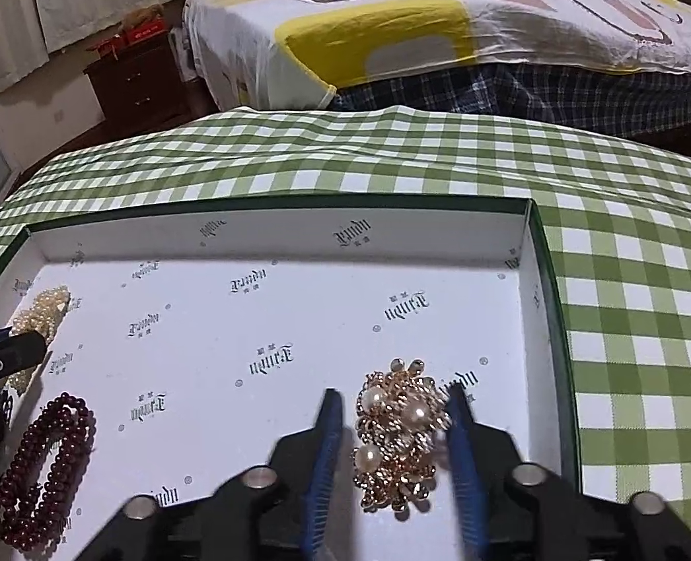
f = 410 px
If I'm looking through this camera, how far away is the bed located at (471, 20)?
=> The bed located at (471, 20) sits about 0.373 m away.
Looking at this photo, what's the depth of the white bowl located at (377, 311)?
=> This photo doesn't show any white bowl.
